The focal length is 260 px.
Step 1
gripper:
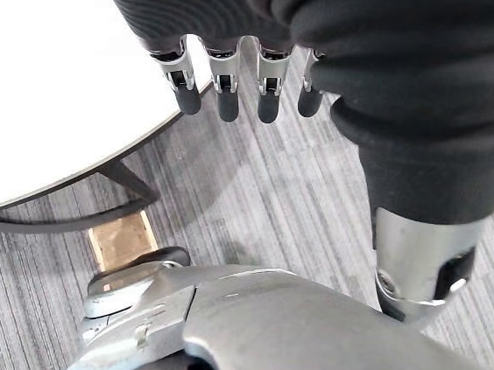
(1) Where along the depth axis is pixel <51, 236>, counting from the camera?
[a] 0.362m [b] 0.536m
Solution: b
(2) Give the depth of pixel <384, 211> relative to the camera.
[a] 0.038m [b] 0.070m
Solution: b
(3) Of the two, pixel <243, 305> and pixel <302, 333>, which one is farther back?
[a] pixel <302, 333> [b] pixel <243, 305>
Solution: b
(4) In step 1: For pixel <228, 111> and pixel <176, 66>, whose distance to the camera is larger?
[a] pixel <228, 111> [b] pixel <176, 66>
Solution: a
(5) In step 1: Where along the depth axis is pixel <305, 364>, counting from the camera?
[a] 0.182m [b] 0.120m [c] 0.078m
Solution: c
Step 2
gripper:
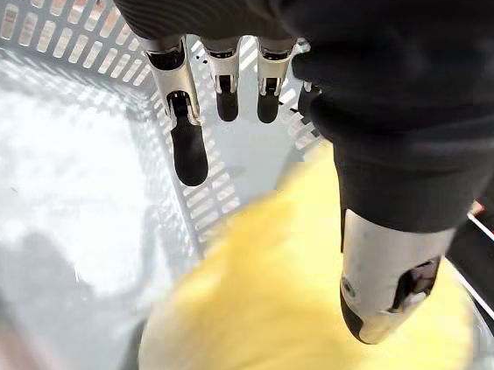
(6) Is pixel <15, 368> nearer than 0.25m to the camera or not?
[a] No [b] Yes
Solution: b
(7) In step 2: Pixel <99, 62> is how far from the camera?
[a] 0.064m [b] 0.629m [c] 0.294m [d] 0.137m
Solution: c
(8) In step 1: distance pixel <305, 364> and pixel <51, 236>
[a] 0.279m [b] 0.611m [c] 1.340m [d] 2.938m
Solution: b
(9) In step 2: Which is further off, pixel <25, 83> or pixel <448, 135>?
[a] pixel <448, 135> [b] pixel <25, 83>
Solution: b
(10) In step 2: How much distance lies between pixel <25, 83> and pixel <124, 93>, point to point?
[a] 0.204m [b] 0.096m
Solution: b
